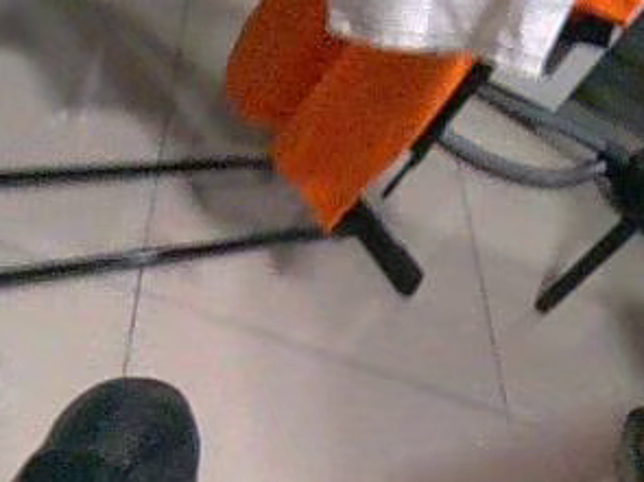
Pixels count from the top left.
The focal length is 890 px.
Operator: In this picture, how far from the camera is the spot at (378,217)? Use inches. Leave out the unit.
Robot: 51.8
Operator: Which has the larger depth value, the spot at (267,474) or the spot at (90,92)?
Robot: spot at (90,92)
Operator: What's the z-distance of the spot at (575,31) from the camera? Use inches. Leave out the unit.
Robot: 34.8
